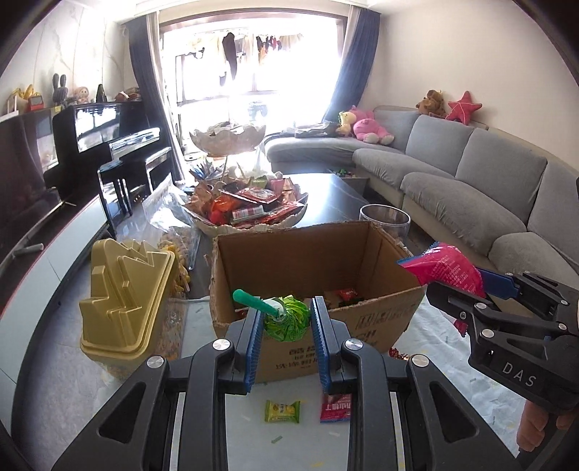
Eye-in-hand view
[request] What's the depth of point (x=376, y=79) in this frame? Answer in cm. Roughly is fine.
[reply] Somewhere near 208 cm.
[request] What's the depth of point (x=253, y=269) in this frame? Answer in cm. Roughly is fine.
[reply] Somewhere near 32 cm.
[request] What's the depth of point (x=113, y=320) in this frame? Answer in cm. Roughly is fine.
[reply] Somewhere near 18 cm.
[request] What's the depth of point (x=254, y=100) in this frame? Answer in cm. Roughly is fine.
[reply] Somewhere near 339 cm.
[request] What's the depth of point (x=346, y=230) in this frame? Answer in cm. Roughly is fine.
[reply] Somewhere near 32 cm.
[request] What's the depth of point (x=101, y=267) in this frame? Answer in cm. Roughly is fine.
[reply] Somewhere near 20 cm.
